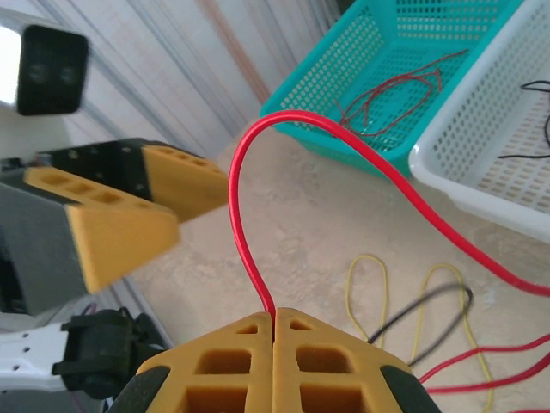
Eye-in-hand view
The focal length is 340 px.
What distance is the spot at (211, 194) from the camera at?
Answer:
Approximately 21.3 centimetres.
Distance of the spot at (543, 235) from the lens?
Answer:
About 33.7 centimetres.
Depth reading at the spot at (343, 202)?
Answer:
Somewhere near 50.5 centimetres.
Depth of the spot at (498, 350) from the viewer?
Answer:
Maybe 32.6 centimetres.
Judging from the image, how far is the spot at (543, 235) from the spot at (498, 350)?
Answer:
~12.4 centimetres
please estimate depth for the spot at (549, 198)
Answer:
It's roughly 37.3 centimetres from the lens.
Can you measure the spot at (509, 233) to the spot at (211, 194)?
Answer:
Straight line: 34.9 centimetres.
